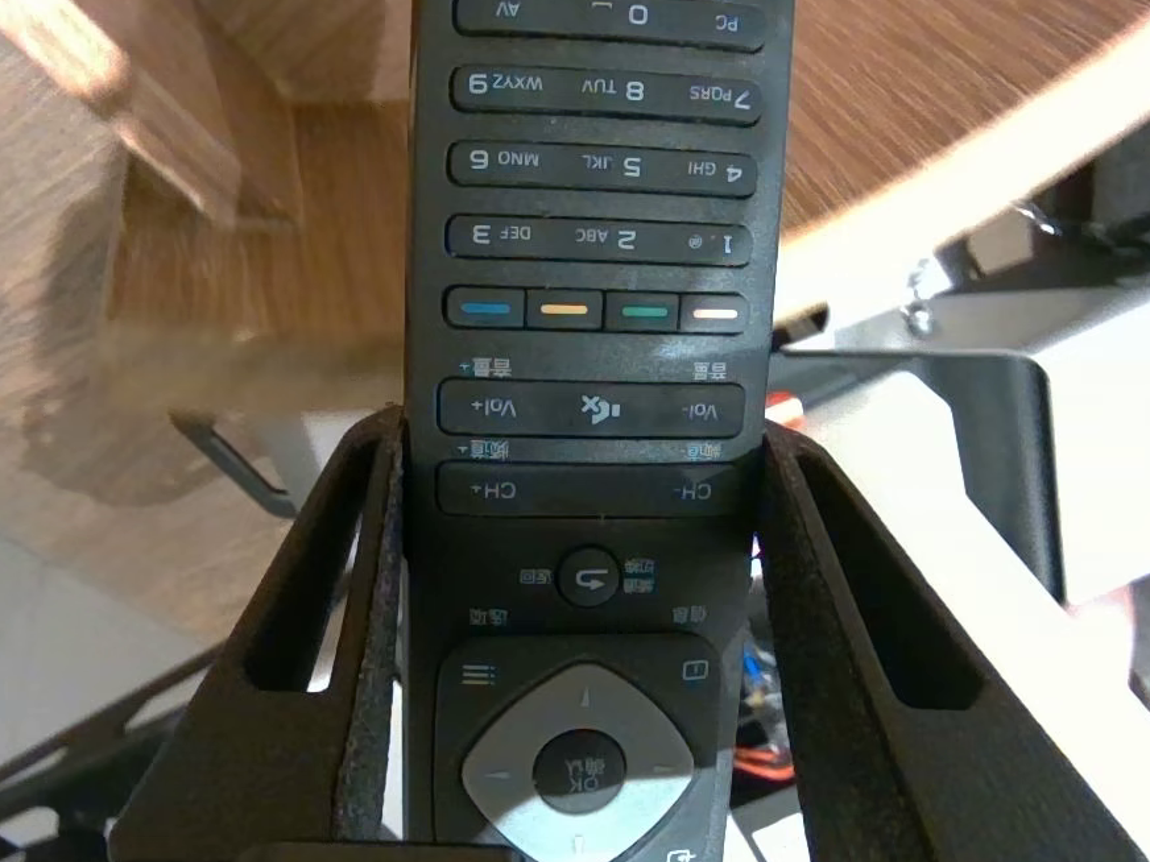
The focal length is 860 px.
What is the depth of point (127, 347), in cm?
16.0
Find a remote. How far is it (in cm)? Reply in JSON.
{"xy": [592, 247], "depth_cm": 10.3}
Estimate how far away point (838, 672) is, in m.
0.081
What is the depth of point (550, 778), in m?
0.106
